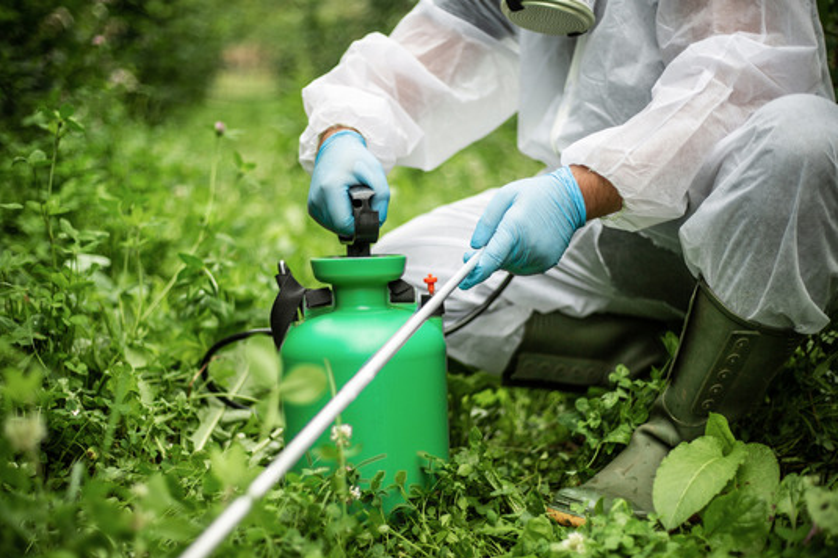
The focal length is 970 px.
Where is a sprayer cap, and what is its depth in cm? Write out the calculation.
Position in the image: (359, 270)
Opposite edges: (314, 271), (403, 268)
Span in pixels = sqrt((403 - 314)**2 + (271 - 268)**2) = 89 px
Actual span ~ 10.5 cm
Depth = focal length * actual span / span in pixels = 970 * 10.5 / 89 = 114.4 cm
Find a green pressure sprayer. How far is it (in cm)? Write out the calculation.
Position in the image: (350, 345)
Opposite edges: (353, 195), (397, 505)
Span in pixels = sqrt((397 - 353)**2 + (505 - 195)**2) = 313 px
Actual span ~ 36.5 cm
Depth = focal length * actual span / span in pixels = 970 * 36.5 / 313 = 113.1 cm
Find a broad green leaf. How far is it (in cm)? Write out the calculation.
Position in the image: (693, 478)
Opposite edges: (657, 513), (741, 442)
Span in pixels = sqrt((741 - 657)**2 + (513 - 442)**2) = 110 px
Actual span ~ 12.2 cm
Depth = focal length * actual span / span in pixels = 970 * 12.2 / 110 = 107.6 cm
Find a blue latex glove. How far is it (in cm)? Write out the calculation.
Position in the image: (528, 226)
Opposite edges: (459, 286), (575, 184)
Span in pixels = sqrt((575 - 459)**2 + (286 - 184)**2) = 154 px
Actual span ~ 18.6 cm
Depth = focal length * actual span / span in pixels = 970 * 18.6 / 154 = 117.2 cm
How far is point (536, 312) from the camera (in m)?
1.481
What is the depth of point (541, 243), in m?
1.169
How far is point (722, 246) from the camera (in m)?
1.135
